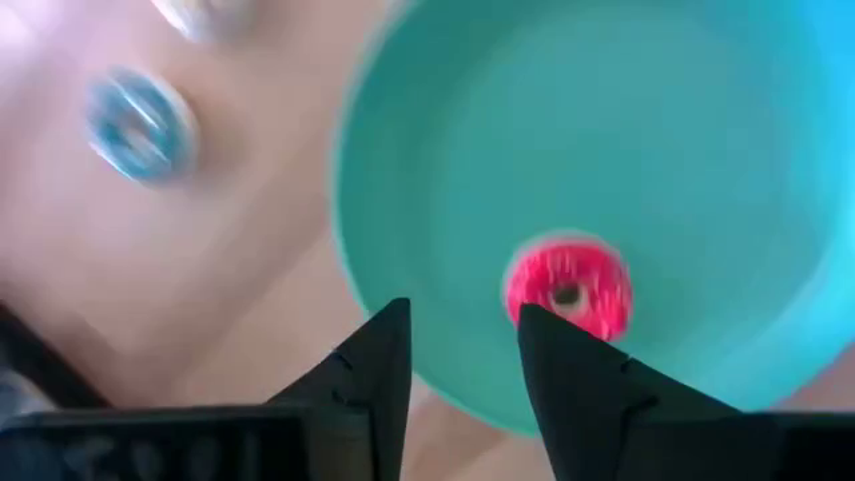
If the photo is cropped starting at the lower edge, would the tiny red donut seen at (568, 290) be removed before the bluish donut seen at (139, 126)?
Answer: yes
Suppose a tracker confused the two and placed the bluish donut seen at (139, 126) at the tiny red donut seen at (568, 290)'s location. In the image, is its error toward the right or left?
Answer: right
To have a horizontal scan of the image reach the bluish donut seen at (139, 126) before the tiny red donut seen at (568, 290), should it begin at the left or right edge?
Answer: left
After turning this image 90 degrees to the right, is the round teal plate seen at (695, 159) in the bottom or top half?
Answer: bottom
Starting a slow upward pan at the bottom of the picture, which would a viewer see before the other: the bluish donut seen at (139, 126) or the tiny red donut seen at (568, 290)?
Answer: the tiny red donut
